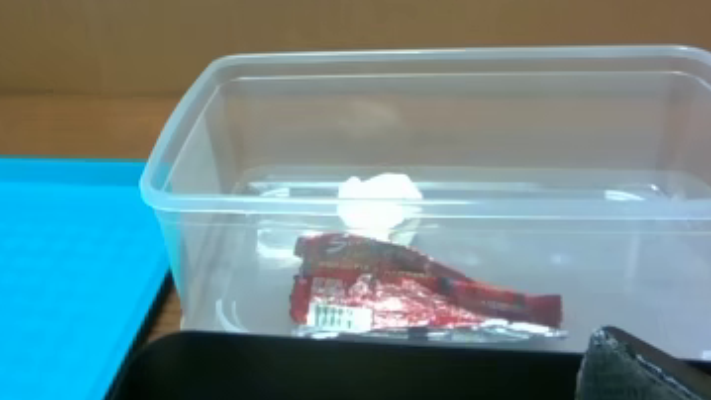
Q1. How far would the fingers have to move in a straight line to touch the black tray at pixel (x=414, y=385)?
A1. Approx. 8.4 in

